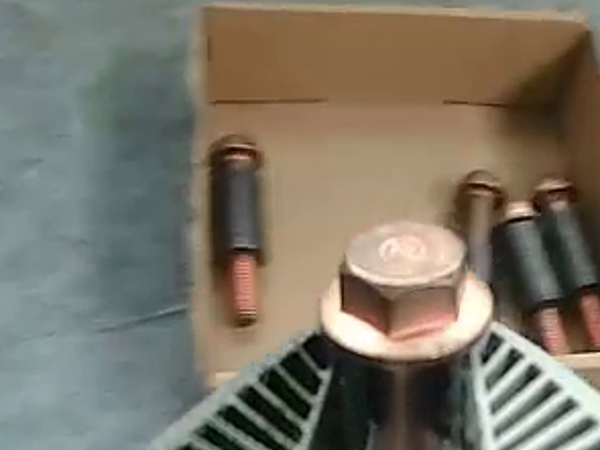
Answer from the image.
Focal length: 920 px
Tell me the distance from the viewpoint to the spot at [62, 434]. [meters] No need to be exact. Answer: 0.30 m.
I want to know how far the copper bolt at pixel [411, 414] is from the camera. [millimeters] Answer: 117 mm.
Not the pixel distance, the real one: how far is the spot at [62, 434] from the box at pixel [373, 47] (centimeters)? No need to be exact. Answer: 18 cm.
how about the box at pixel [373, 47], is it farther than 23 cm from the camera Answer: Yes.
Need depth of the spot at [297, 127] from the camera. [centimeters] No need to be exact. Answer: 38 cm.
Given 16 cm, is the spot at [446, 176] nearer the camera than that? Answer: No.
